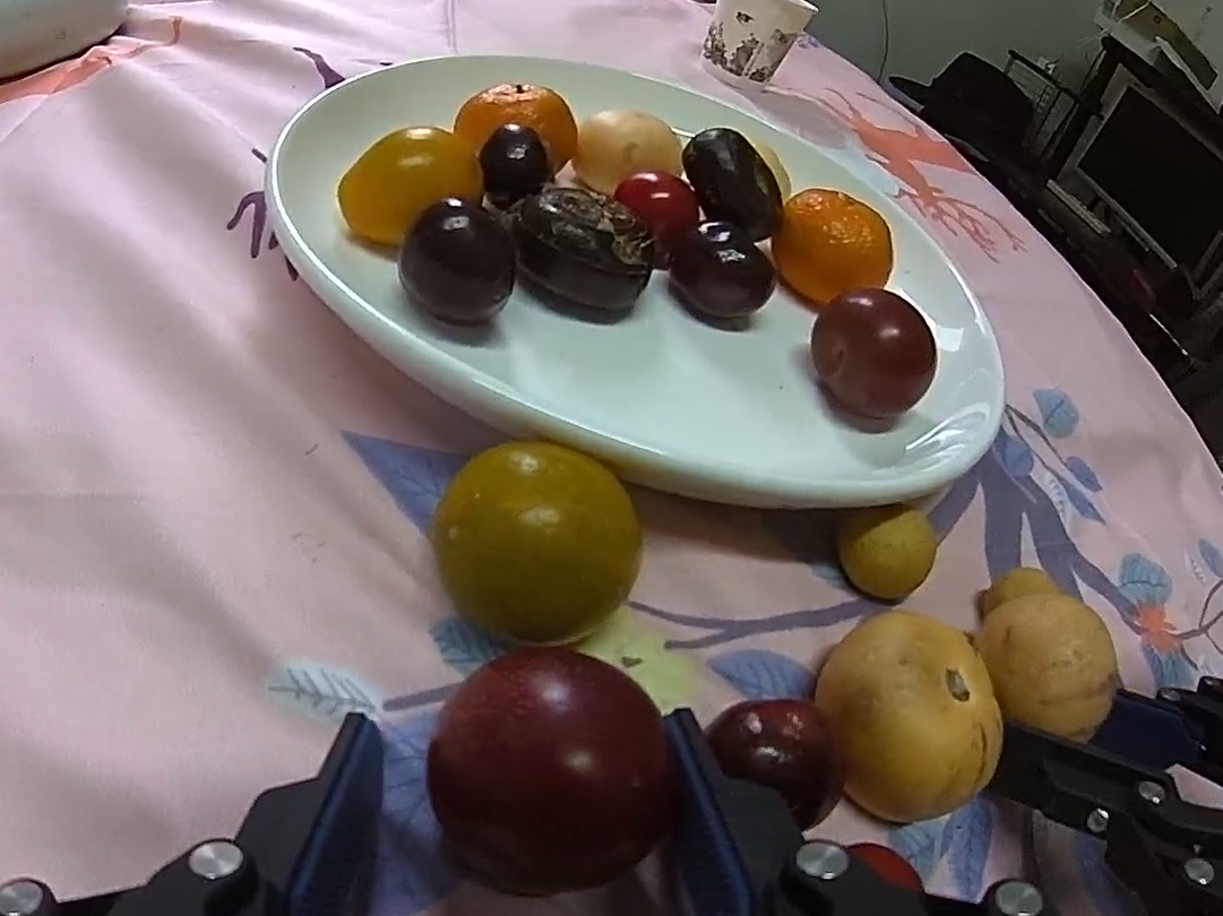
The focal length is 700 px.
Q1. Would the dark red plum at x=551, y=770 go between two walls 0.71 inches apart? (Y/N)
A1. N

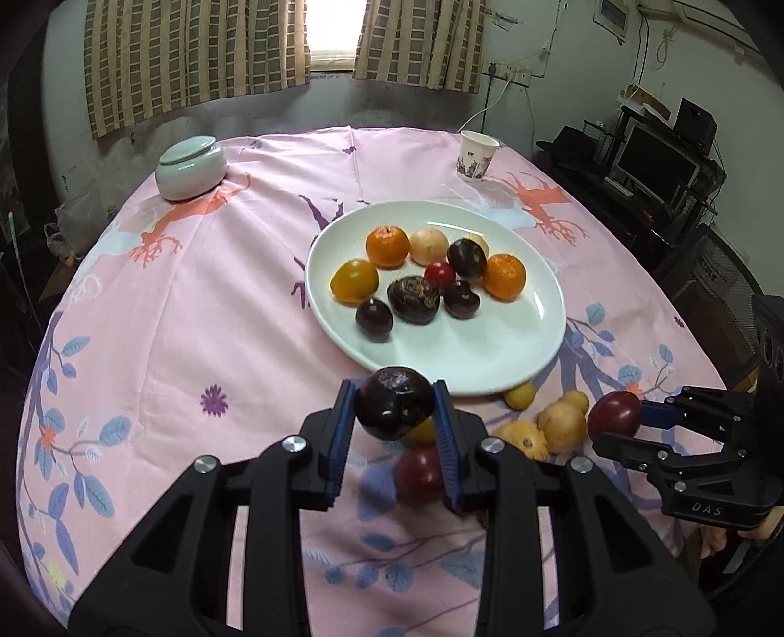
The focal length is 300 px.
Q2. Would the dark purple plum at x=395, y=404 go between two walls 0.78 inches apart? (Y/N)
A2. N

